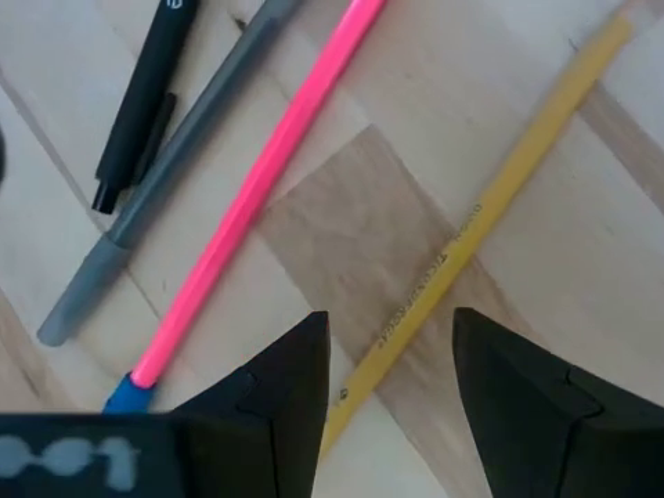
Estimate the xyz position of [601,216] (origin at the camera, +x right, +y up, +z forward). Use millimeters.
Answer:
(71, 9, 114)

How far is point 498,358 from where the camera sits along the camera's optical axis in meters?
0.077

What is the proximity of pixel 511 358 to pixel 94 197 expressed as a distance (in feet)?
0.424

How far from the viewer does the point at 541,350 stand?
0.259 ft

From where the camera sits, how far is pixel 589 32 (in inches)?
4.49

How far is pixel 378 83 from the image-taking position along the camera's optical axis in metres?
0.127

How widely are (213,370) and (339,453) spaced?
0.152 feet

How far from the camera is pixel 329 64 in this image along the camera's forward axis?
12.7 centimetres

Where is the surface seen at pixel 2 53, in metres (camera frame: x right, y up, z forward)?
(-0.112, 0.067, 0.158)

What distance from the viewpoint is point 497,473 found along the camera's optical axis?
8.0cm

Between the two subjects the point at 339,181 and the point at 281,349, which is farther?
the point at 339,181

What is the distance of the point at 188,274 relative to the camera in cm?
14.2

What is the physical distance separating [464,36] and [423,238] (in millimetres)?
57

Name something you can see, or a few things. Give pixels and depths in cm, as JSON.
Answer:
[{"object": "pink pen", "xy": [255, 194], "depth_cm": 13.2}, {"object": "yellow pencil", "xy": [476, 237], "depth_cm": 11.9}, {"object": "black pen", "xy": [136, 103], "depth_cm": 13.7}, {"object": "grey pen", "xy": [172, 165], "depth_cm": 13.8}]

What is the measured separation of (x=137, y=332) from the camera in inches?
5.80

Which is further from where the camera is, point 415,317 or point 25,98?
point 25,98

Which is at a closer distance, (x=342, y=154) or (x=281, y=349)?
(x=281, y=349)
